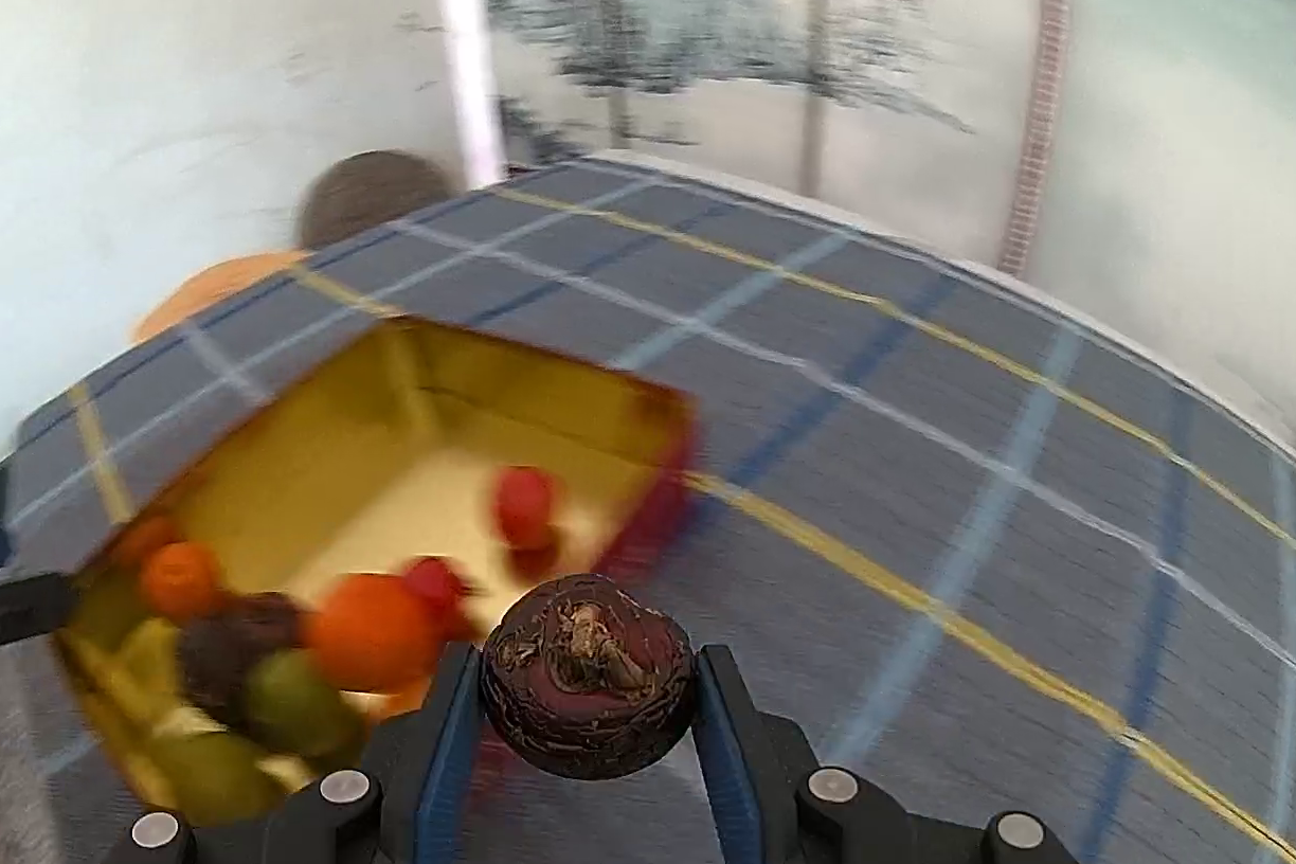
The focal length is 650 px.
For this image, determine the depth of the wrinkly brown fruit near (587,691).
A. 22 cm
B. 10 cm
B.
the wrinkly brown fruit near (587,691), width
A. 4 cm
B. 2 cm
A.
